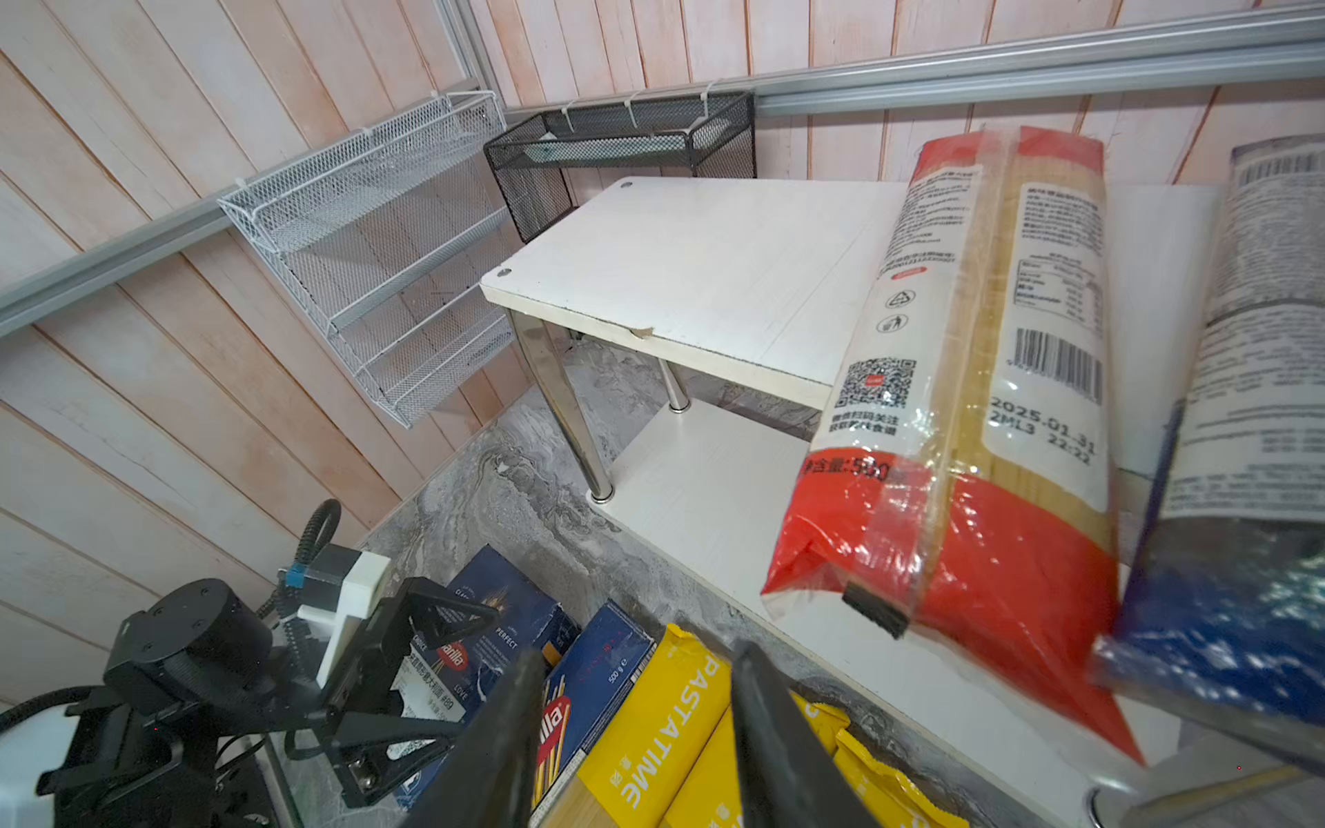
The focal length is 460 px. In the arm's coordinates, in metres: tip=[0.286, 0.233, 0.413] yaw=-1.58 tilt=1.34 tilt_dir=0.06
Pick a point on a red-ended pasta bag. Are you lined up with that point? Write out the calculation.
Red-ended pasta bag: at (949, 515)
Spot straight below the gripper: (683, 747)
Error right in the image ≈ 0.083 m
Error up in the image ≈ 0.043 m
Image right, in the arm's axes = (cos(yaw), sin(yaw)) = (cos(-1.58), sin(-1.58)) = (-0.009, -1.000)
Image up, in the arm's axes = (-sin(yaw), cos(yaw)) = (1.000, -0.009)
Move = error right * image right + error up * image up = 0.083 * (-0.009, -1.000) + 0.043 * (1.000, -0.009) = (0.042, -0.083) m
New position = tip + move = (0.286, 0.233) + (0.042, -0.083) = (0.328, 0.150) m
Distance to move = sqrt(0.042^2 + (-0.083)^2) = 0.093 m
Lined up (within 0.02 m)? 0.093 >= 0.02, so no
